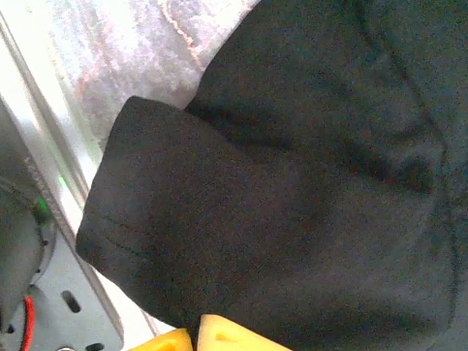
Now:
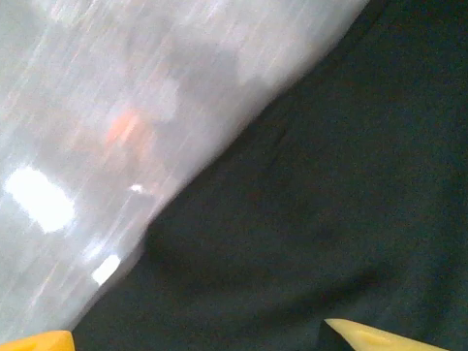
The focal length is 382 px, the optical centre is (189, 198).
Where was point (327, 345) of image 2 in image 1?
on the gripper
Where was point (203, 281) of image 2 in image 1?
out of view
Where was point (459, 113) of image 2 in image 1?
out of view
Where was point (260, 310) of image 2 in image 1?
out of view
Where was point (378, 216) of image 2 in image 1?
out of view
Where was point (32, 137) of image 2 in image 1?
out of view
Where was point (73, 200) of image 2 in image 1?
out of view
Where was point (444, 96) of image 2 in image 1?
out of view
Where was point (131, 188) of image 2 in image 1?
out of view
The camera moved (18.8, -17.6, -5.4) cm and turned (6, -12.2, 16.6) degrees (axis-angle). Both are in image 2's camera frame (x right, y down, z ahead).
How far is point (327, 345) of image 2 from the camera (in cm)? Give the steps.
Same point in image 1: it moves with the camera, so can't triangulate
Depth ≈ 8.7 cm
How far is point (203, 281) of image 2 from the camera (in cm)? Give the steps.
Same point in image 1: out of view, so can't triangulate
Depth ≈ 18.5 cm
